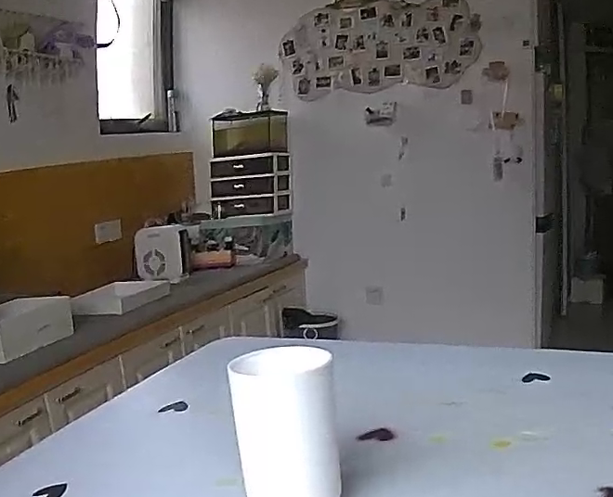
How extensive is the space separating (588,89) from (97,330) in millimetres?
3597

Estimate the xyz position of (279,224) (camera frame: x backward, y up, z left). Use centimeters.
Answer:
(-319.1, 11.0, 12.7)

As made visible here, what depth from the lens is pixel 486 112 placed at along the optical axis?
2871 mm

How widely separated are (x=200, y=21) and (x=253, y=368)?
10.645 ft

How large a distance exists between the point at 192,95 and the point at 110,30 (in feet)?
1.967

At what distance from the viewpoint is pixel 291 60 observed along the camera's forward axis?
3205 millimetres

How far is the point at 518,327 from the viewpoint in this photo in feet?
9.654

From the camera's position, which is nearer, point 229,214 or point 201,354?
point 201,354

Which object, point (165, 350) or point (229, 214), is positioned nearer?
point (165, 350)

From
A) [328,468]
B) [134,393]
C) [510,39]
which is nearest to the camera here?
[328,468]

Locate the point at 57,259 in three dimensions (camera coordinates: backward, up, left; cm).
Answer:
(-256.1, 0.5, 96.1)

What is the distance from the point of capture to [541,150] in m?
2.835

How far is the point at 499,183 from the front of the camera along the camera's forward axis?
2886 mm

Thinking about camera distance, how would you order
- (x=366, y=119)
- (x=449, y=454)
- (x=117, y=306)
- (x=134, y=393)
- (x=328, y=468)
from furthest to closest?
(x=366, y=119), (x=117, y=306), (x=134, y=393), (x=449, y=454), (x=328, y=468)

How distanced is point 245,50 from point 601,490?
10.338ft

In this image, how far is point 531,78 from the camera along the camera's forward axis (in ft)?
9.126

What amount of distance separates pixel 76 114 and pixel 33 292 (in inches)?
29.14

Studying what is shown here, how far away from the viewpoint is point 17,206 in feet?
7.828

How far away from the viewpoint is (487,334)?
3002mm

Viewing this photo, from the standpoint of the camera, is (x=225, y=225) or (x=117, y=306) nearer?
(x=117, y=306)

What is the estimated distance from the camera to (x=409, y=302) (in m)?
3.126

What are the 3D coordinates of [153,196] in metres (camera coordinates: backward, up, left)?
(-3.153, 0.262, 0.705)

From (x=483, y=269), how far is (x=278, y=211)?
3.164 ft
